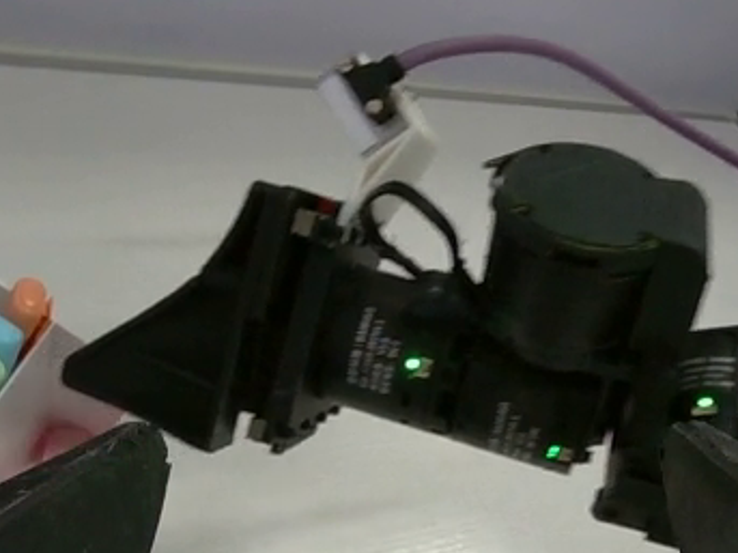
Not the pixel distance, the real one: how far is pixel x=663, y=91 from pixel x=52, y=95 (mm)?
Roughly 651 mm.
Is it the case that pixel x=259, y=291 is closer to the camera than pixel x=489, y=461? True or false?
True.
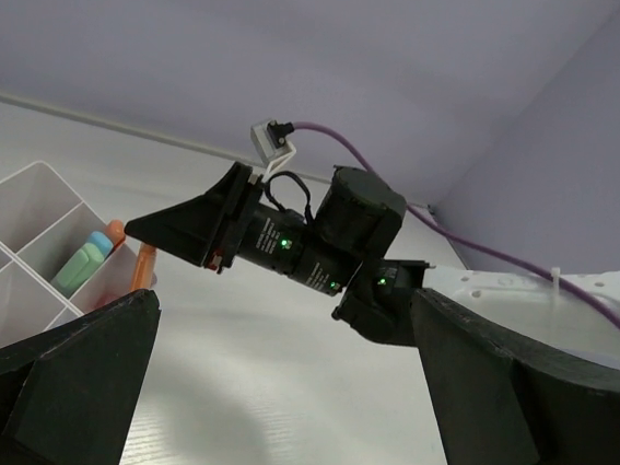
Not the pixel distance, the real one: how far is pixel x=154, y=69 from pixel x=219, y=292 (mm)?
Roughly 380 mm.
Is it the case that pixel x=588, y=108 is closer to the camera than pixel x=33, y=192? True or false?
False.
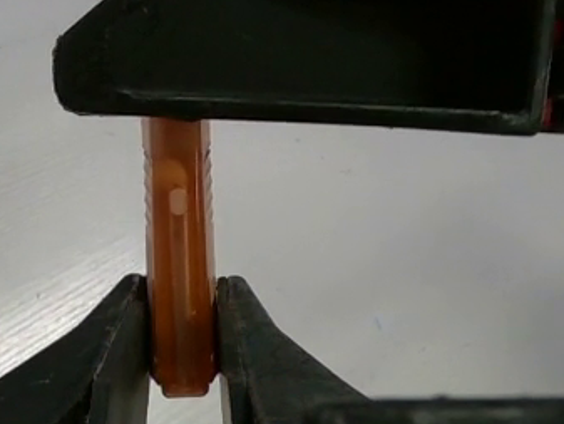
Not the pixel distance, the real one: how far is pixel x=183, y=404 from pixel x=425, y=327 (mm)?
Roughly 177 mm.
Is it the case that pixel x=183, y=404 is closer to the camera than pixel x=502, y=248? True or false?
True.
